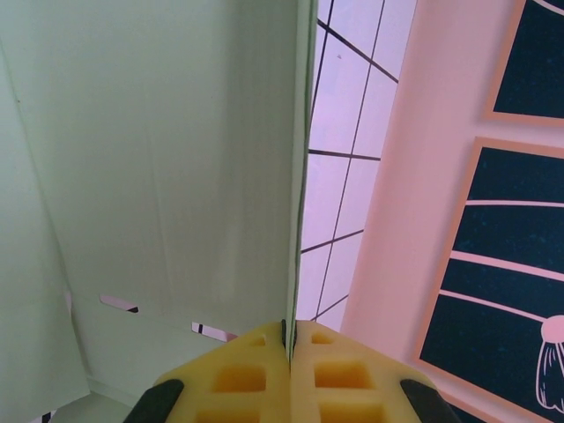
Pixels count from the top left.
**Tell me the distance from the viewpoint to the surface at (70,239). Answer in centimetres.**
Around 19.9 cm.

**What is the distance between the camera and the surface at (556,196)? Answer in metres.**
Around 0.398 m.

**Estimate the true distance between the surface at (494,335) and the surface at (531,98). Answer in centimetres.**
Around 29.6 cm.

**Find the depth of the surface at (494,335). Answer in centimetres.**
Around 44.6 cm.

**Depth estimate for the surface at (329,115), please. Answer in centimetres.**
Around 32.1 cm.

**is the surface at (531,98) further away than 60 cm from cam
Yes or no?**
No.

